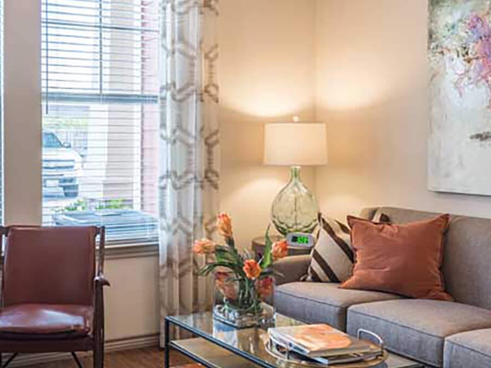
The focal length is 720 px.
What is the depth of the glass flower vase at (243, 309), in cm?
320.1
